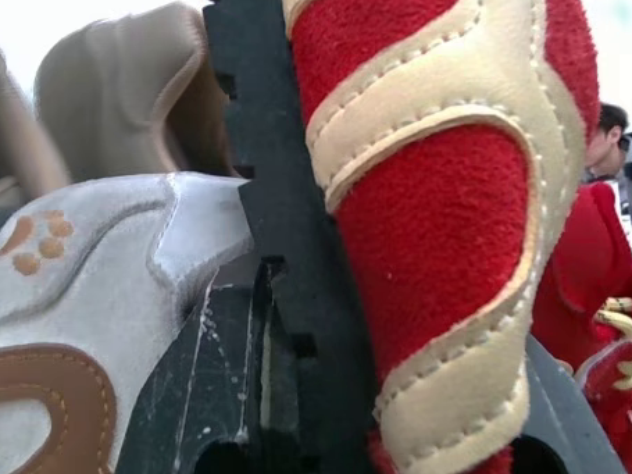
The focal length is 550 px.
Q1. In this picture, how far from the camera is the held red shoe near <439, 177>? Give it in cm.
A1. 6cm

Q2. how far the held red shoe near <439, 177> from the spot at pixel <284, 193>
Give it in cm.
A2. 2cm

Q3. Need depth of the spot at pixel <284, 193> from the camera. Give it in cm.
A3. 7cm

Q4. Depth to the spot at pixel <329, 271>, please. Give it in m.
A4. 0.07m

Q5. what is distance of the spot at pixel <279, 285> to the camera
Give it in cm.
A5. 7cm

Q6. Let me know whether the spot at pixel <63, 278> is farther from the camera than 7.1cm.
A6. yes

